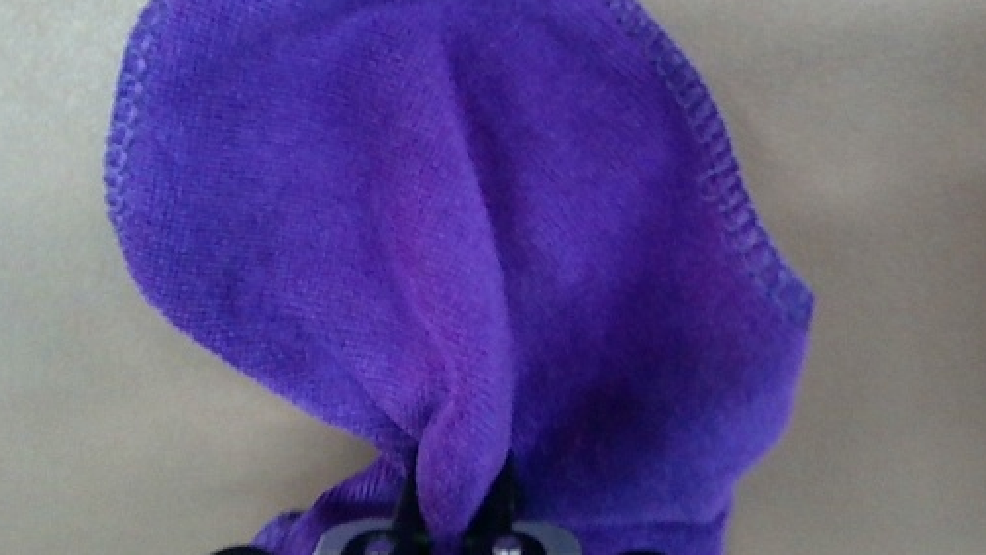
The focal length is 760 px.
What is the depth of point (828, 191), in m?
0.151
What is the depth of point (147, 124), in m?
0.130
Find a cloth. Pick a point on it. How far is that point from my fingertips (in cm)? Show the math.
Where the fingertips would meet: pixel (466, 493), depth: about 16.4 cm
Cloth: pixel (422, 175), depth: about 13.1 cm
Forward = object depth - fingertip depth = 13.1 - 16.4 = -3.3 cm
Right of the fingertips: about -0.5 cm
Down from the fingertips: about -6.7 cm
Total distance = sqrt(forward^2 + right^2 + down^2) = sqrt((-3.3)^2 + (-0.5)^2 + (-6.7)^2) = 7.5 cm
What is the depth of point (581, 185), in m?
0.138
